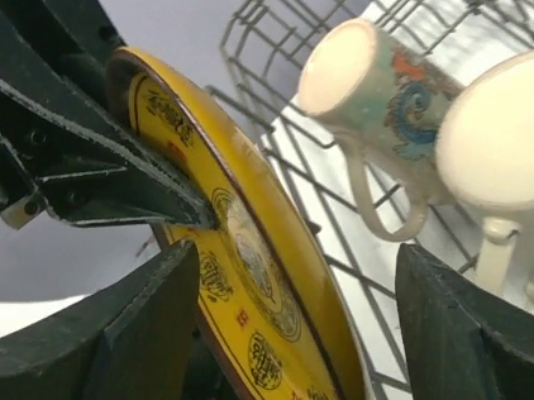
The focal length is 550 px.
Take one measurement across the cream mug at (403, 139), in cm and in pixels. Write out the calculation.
Actual size ≈ 15.2 cm
Opposite edges: (338, 25), (440, 203)
Size in pixels = sqrt((440 - 338)^2 + (203 - 25)^2) = 205 px
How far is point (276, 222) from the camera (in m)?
0.128
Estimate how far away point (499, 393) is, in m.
0.071
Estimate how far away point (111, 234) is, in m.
0.779
